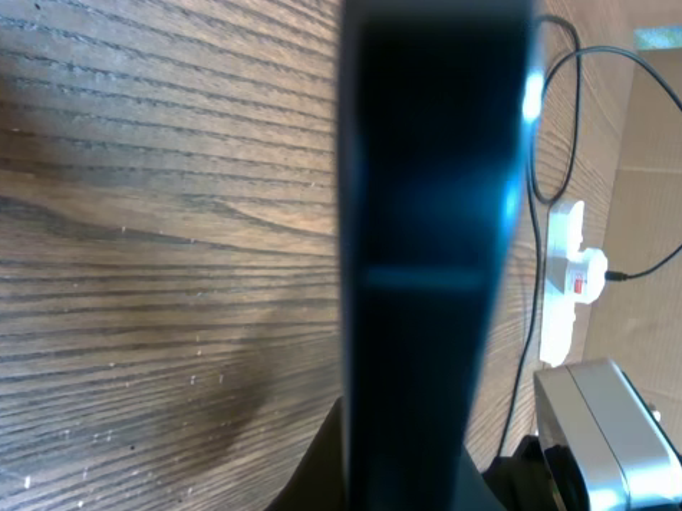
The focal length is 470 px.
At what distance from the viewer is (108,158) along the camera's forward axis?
0.451 feet

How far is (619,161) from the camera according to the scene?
832 mm

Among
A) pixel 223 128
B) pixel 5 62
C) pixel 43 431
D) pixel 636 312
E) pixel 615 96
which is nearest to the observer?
pixel 5 62

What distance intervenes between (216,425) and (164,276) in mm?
66

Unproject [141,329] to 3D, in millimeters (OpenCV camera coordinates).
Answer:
(-64, 24, 154)

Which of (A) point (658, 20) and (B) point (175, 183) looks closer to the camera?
(B) point (175, 183)

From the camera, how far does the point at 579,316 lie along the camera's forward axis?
756 mm

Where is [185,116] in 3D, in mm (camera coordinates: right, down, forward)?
(-50, -45, 154)

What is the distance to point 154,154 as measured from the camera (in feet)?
0.484

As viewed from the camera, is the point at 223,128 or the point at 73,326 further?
the point at 223,128

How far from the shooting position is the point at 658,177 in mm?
795

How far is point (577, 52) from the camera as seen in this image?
0.490 metres

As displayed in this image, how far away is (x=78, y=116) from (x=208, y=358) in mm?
92

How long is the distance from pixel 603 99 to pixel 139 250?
0.695m

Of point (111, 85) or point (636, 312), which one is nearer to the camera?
point (111, 85)

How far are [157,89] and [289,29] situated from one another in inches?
2.46

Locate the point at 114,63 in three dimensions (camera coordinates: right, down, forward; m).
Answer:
(-0.063, -0.054, 0.134)

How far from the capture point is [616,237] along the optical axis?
2.749 feet

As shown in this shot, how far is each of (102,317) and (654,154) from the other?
0.934m

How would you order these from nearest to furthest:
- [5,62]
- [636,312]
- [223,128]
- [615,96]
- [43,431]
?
[5,62], [43,431], [223,128], [615,96], [636,312]

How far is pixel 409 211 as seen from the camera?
4.2 centimetres

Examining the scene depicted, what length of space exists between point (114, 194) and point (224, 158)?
0.041 metres

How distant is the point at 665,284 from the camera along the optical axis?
78.7cm
